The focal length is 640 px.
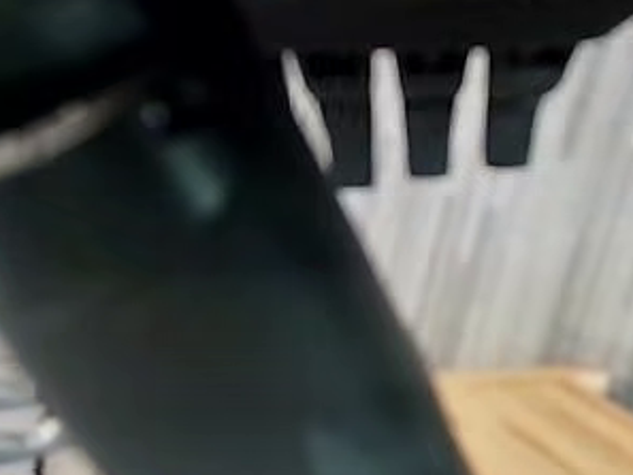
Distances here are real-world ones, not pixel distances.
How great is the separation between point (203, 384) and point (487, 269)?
0.917 m

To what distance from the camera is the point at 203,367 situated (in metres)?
0.071

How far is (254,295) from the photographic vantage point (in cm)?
6.9

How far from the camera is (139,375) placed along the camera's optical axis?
0.071m

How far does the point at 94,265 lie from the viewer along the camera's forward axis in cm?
6.6

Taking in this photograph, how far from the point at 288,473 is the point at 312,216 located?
0.097ft

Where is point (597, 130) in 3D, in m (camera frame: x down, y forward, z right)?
(-0.137, 0.773, 0.360)

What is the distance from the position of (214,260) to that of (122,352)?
0.043 ft

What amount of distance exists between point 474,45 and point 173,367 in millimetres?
54

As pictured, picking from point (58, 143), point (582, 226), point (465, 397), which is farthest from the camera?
point (582, 226)

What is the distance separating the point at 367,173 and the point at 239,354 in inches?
2.54

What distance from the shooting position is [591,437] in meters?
0.589

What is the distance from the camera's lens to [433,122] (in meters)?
0.118

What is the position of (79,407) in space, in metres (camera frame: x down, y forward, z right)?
(0.017, 0.073, -0.024)

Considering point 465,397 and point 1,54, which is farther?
point 465,397

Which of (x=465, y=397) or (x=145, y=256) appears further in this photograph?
(x=465, y=397)

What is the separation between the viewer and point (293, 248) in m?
0.070

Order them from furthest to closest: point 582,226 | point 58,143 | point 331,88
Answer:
point 582,226
point 331,88
point 58,143

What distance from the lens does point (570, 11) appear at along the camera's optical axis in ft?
0.233

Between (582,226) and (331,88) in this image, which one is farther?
(582,226)

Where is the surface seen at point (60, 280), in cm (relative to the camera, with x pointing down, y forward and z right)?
(0.4, 6.7, -2.4)

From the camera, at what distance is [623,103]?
74.0 centimetres
